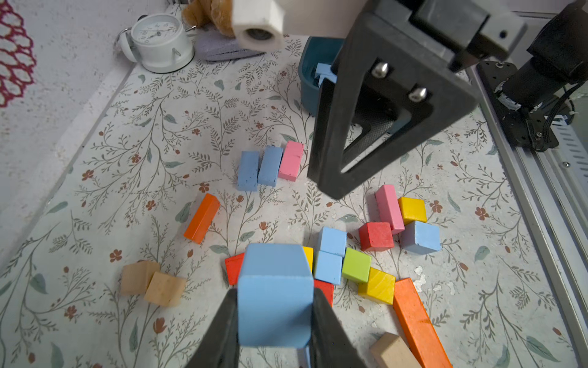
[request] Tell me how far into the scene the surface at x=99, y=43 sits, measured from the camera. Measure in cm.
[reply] 40.2 cm
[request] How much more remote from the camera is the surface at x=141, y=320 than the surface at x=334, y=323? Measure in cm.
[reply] 17.4 cm
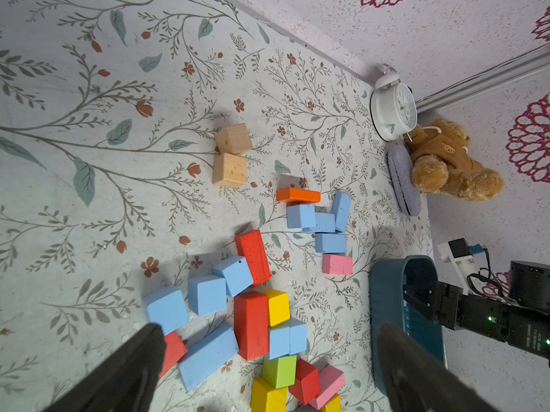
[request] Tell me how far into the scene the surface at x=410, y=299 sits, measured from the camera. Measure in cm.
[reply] 44.5 cm
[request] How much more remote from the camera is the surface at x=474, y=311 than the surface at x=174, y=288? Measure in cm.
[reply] 15.2 cm
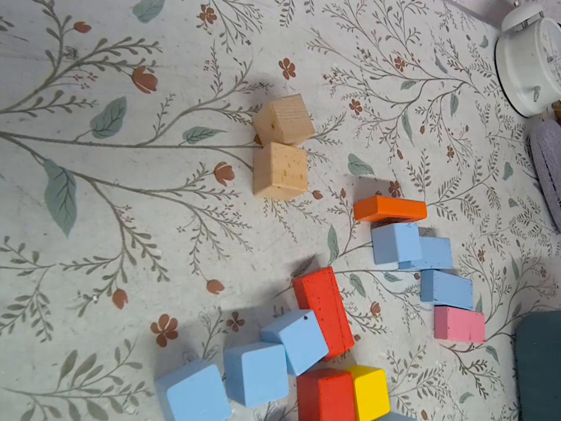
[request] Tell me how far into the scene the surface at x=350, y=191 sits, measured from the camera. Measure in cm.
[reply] 32.9 cm
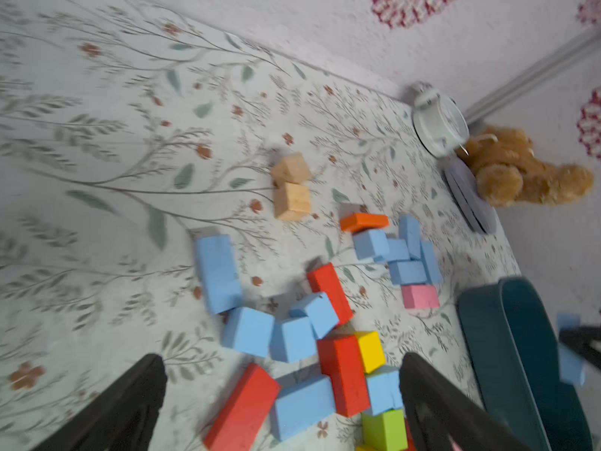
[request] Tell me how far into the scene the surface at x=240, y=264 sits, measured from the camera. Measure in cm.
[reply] 24.5 cm
